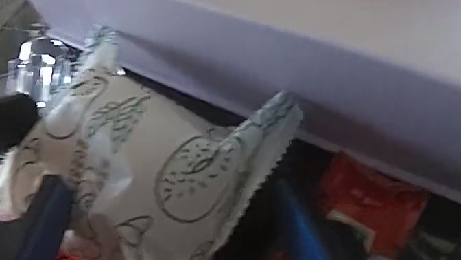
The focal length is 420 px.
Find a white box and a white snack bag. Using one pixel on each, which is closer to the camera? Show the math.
White box: pixel (424, 45), depth ~ 14.9 cm
White snack bag: pixel (165, 182), depth ~ 10.7 cm
Compare the depths: 10.7 < 14.9
Answer: white snack bag
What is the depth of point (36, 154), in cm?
13.0
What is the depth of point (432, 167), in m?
0.11
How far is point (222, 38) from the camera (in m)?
0.12
